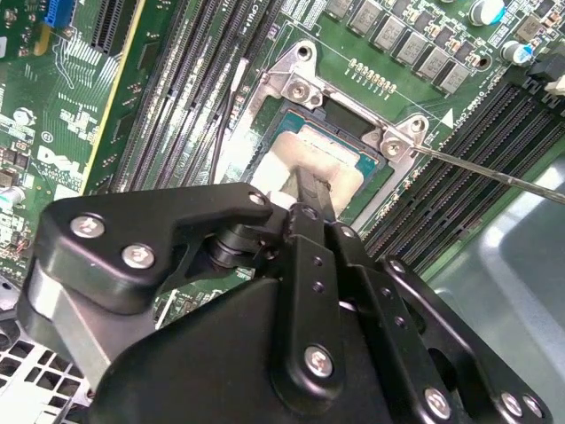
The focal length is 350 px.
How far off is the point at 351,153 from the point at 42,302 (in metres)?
0.120

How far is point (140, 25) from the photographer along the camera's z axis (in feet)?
0.349

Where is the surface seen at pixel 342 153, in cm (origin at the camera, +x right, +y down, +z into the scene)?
(2.6, -2.5, 15.0)

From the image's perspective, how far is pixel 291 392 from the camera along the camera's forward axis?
60 mm

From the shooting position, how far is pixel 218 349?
0.212ft

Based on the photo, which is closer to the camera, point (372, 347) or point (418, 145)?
point (372, 347)

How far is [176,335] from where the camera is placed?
6.4 centimetres

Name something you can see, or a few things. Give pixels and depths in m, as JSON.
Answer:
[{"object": "thin socket lever", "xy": [496, 173], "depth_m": 0.106}, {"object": "cpu", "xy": [296, 157], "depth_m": 0.151}]

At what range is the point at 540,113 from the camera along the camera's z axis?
0.460 feet

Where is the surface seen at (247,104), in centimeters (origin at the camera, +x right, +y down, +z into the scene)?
(-1.4, -4.5, 14.6)

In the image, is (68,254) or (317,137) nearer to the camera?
(68,254)

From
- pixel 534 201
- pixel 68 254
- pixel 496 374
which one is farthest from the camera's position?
pixel 534 201

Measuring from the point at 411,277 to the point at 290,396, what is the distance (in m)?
0.073

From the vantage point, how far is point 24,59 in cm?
14.0

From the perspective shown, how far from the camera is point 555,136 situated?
14.5 centimetres

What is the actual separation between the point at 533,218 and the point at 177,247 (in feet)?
0.504

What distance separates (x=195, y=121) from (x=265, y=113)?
0.099ft

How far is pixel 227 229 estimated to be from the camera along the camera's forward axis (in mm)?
108
